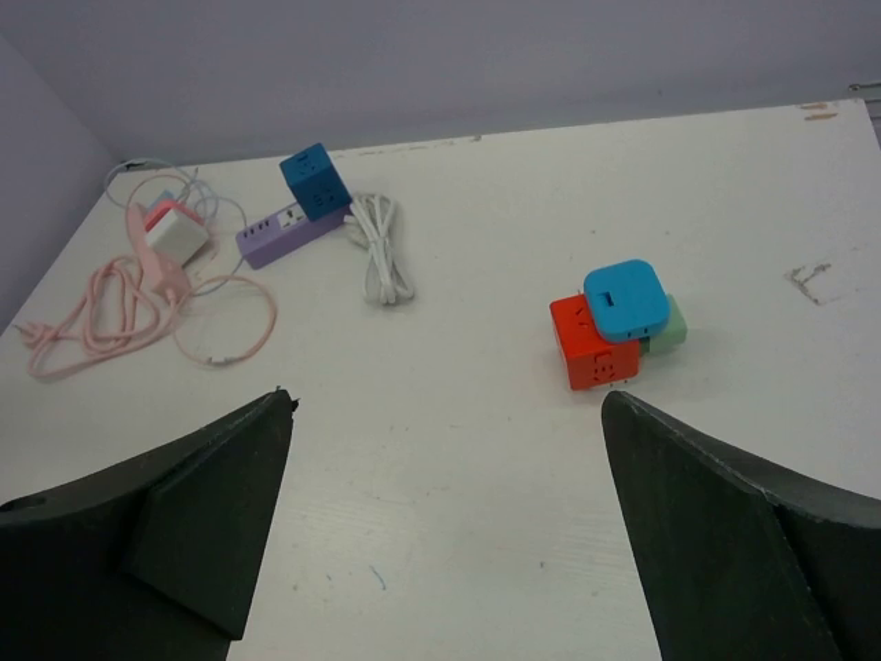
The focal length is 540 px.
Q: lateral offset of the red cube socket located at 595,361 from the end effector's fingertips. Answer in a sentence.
Compared with the fingertips, the red cube socket located at 595,361 sits off to the side by 12 cm to the right.
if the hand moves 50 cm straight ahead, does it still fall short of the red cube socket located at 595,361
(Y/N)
N
